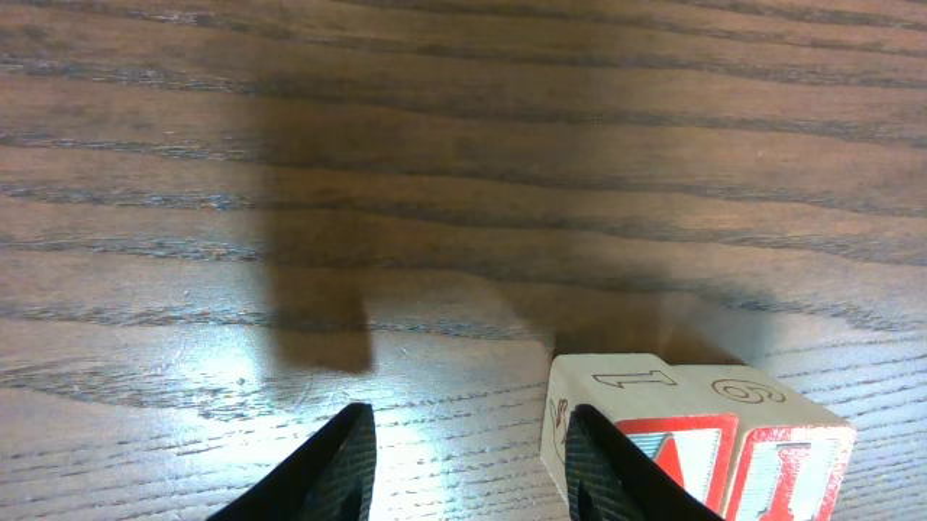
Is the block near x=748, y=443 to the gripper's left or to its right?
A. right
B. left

A

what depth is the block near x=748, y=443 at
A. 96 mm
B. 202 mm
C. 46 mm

A

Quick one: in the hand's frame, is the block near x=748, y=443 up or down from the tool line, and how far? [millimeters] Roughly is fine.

4 mm down

